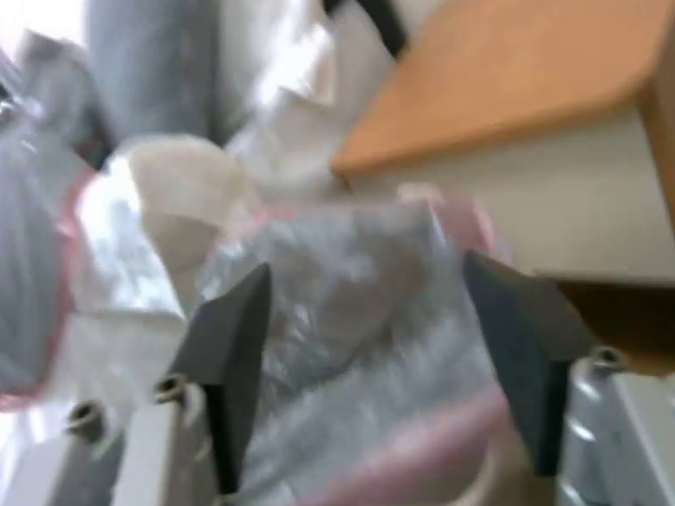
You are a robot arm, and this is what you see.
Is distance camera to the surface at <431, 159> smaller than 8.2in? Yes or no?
No

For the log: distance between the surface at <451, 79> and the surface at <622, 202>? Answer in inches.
Roughly 8.4in

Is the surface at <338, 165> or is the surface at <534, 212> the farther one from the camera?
The surface at <338, 165>

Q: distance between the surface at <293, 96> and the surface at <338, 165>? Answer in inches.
Roughly 5.5in

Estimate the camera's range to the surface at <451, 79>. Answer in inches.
Roughly 19.2in

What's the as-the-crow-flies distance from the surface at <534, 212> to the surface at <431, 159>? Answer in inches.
Roughly 4.3in

